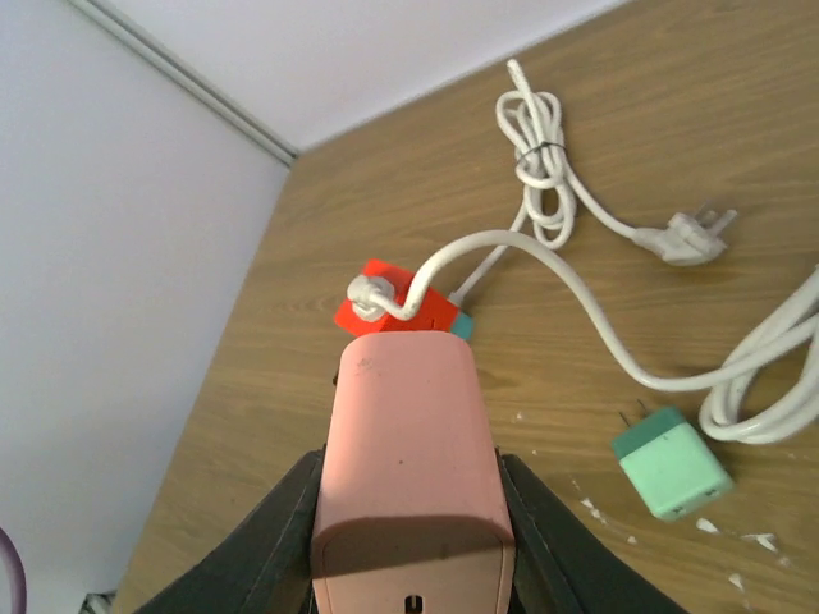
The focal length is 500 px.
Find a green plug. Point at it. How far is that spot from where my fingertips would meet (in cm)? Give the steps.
Where the fingertips would meet: pixel (414, 481), depth ≈ 9.6 cm
Green plug: pixel (663, 454), depth ≈ 25.4 cm
Ahead = object depth − fingertip depth = 25.4 − 9.6 = 15.8 cm
Right of the fingertips ≈ 12.8 cm
Down from the fingertips ≈ 4.2 cm
Distance = √(ahead² + right² + down²) = √(15.8² + 12.8² + 4.2²) = 20.8 cm
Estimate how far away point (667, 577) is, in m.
0.25
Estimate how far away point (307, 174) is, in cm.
78.1
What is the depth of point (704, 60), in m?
0.37
